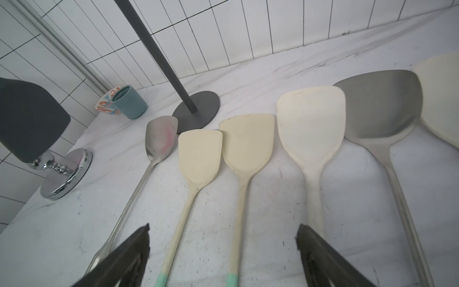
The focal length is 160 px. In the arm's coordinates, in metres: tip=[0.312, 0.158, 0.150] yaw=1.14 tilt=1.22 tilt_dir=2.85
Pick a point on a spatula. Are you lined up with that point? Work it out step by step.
Spatula: at (311, 109)
Spot straight below the gripper: (263, 266)
Offset right in the picture: about 0.108 m
Offset up in the picture: about 0.171 m
Picture right, in the arm's axes = (cos(yaw), sin(yaw)) = (cos(1.14), sin(1.14)) = (0.418, 0.909)
Picture up, in the arm's axes = (-sin(yaw), cos(yaw)) = (-0.909, 0.418)
Move = offset right * picture right + offset up * picture up = 0.108 * (0.418, 0.909) + 0.171 * (-0.909, 0.418) = (-0.110, 0.170) m
New position = tip + move = (0.312, 0.158) + (-0.110, 0.170) = (0.202, 0.328) m
Distance to move = sqrt((-0.110)^2 + 0.170^2) = 0.202 m
Lined up (within 0.02 m)? 0.202 >= 0.02, so no
